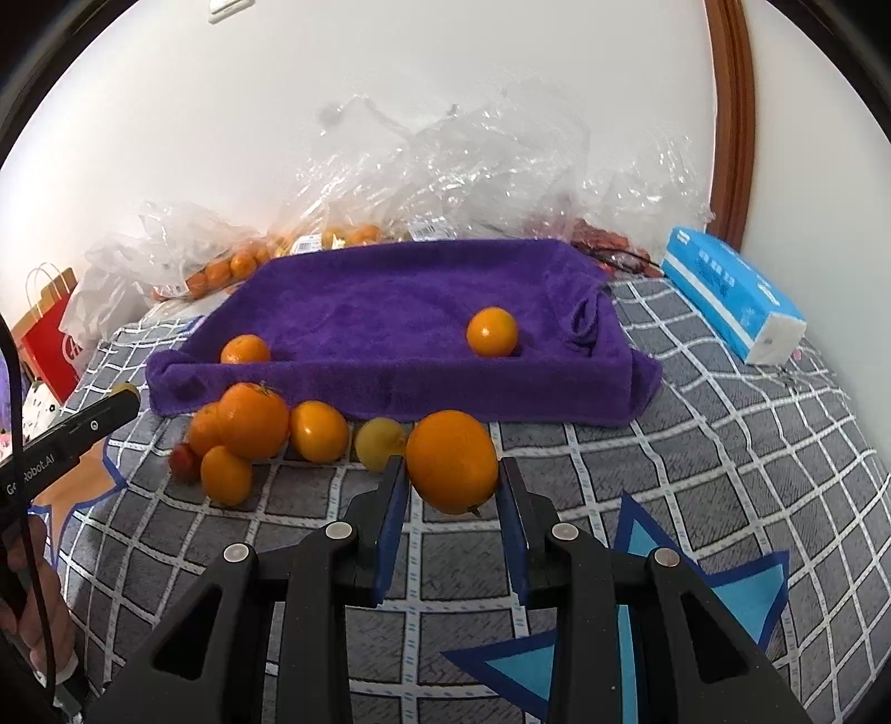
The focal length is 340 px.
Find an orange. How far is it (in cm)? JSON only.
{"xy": [451, 461], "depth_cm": 10.0}
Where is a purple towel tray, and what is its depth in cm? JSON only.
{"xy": [389, 385], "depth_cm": 18.4}
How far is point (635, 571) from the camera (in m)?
0.062
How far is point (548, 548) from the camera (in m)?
0.071
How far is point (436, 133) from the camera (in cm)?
35.7
